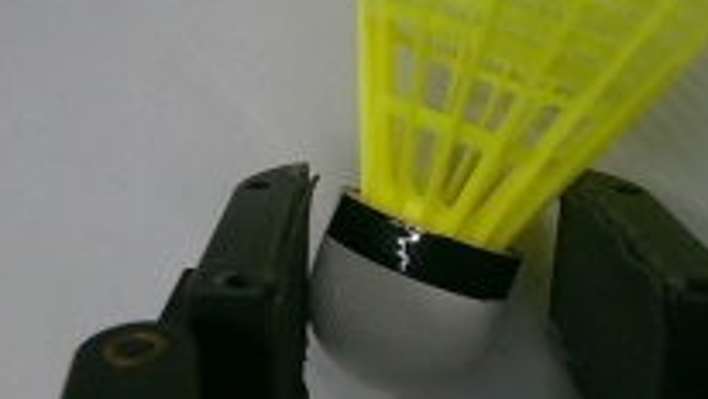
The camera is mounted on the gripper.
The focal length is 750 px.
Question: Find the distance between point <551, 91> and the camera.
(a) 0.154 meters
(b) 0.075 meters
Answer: b

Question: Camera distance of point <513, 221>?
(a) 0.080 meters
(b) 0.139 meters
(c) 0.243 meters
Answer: a

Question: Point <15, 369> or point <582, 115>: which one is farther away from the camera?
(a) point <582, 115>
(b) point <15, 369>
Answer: b

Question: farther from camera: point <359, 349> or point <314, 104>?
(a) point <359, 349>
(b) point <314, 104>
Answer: b

